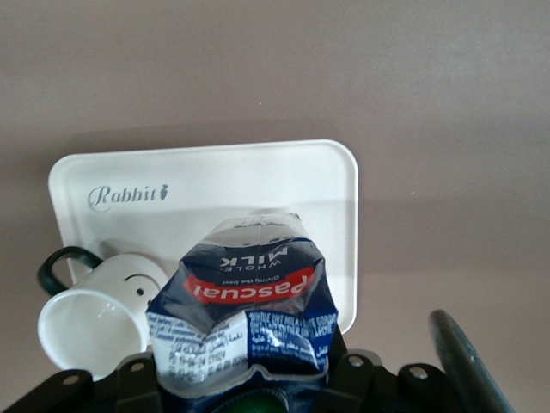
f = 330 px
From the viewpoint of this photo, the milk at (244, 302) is 11.4 centimetres away.
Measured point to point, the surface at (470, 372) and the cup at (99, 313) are 35.8 centimetres apart.
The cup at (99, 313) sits 35.0 centimetres from the camera.
